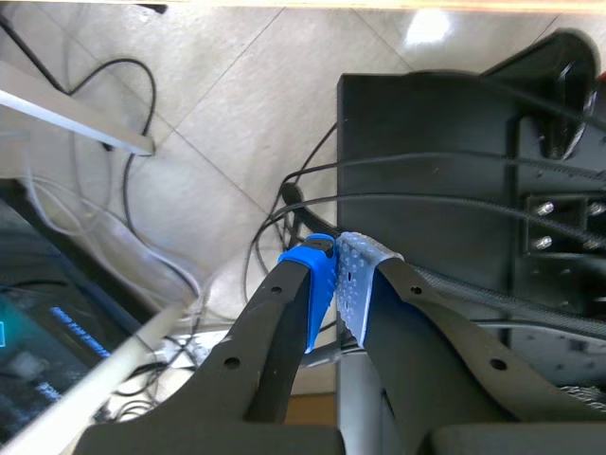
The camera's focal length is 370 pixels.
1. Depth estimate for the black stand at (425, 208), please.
about 34.4 cm
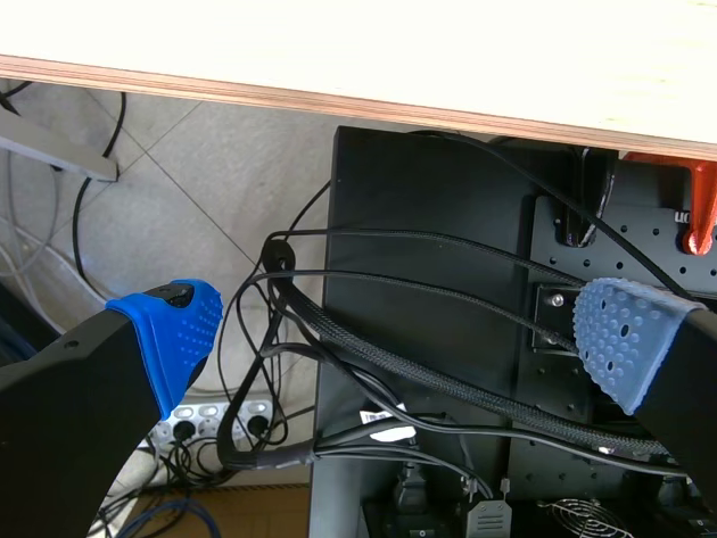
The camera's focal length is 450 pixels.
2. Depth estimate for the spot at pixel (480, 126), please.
about 12.3 cm
